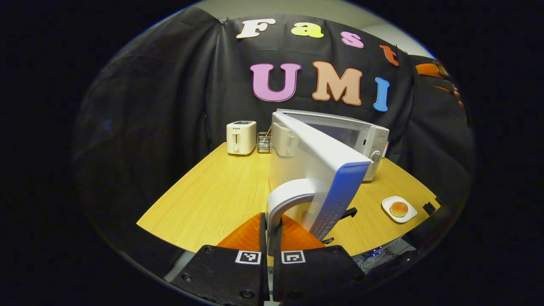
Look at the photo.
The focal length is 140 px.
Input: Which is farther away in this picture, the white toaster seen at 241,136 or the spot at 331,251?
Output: white toaster seen at 241,136
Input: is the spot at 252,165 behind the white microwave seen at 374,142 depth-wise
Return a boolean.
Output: true
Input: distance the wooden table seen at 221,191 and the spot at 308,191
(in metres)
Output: 0.328
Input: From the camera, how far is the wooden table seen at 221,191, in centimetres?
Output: 36.9
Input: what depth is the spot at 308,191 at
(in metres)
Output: 0.106
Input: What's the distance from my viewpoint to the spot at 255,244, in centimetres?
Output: 8.2
